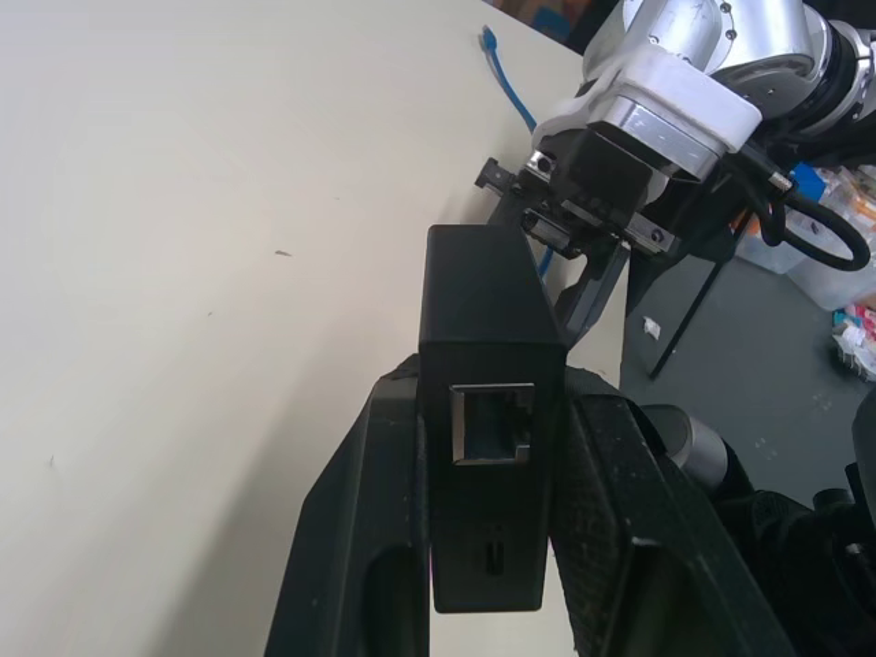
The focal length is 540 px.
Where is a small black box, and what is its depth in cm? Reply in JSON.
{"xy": [490, 411], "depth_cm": 7.6}
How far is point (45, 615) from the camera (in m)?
0.130
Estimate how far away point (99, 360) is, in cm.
17.4
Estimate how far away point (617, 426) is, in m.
0.072
